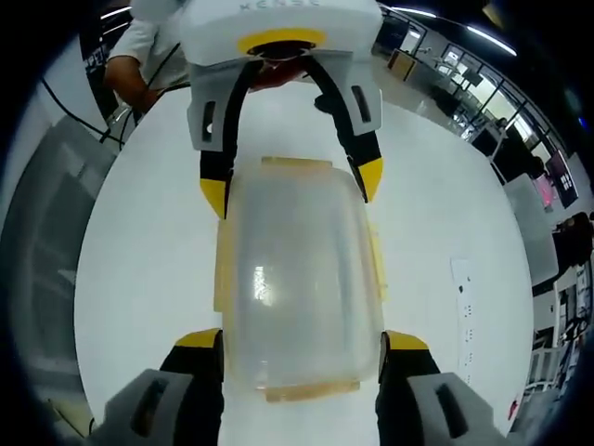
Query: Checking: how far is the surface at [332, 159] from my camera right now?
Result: About 27.3 cm.
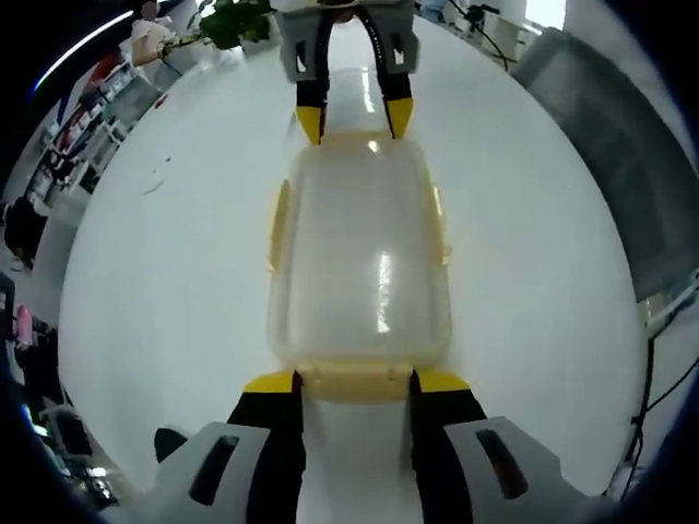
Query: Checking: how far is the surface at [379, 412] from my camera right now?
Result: About 11.8 cm.
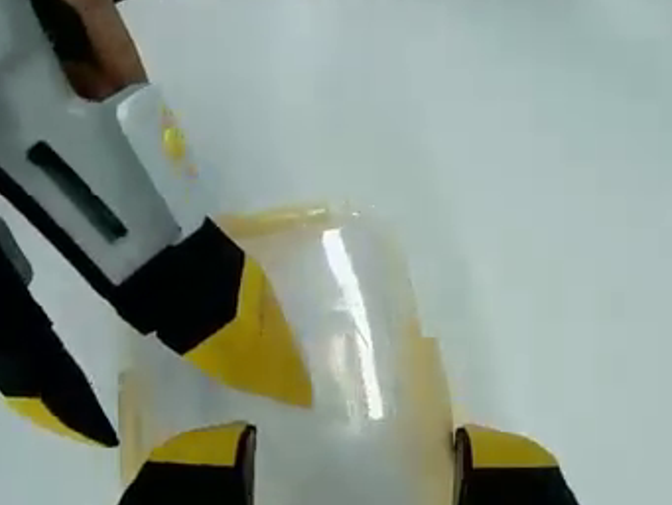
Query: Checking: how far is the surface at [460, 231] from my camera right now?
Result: About 23.3 cm.
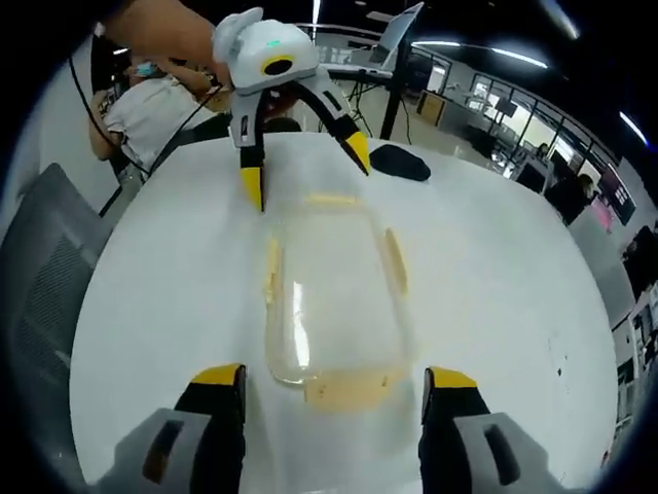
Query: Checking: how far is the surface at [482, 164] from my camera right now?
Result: About 256.8 cm.
